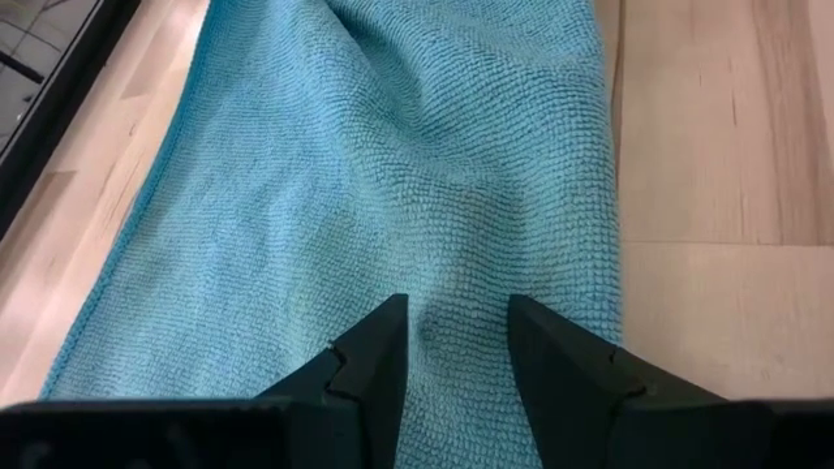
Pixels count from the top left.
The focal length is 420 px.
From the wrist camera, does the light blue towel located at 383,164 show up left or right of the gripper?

Left, I think.

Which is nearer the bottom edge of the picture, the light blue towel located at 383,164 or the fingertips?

The fingertips are nearer the bottom of the picture than the light blue towel located at 383,164.

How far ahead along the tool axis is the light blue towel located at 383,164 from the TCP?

35 mm from the fingertips.

